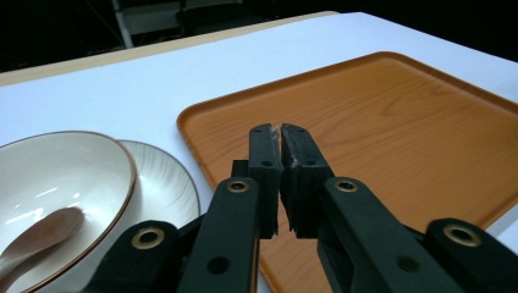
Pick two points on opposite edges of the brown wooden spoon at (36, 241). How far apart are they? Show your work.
True size ≈ 1.6 cm
Endpoints: (28, 229), (42, 250)
Size in the image = sqrt((42 - 28)^2 + (250 - 229)^2) = 25 px
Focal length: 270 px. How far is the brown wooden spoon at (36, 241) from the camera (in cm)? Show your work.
Depth = focal length * true size / size in the image = 270 * 1.6 / 25 = 17.3 cm
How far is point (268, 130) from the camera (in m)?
0.112
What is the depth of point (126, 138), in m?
0.290
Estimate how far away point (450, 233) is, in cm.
6.1
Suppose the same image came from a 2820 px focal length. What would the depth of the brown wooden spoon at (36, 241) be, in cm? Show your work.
Depth = focal length * true size / size in the image = 2820 * 1.6 / 25 = 180.5 cm
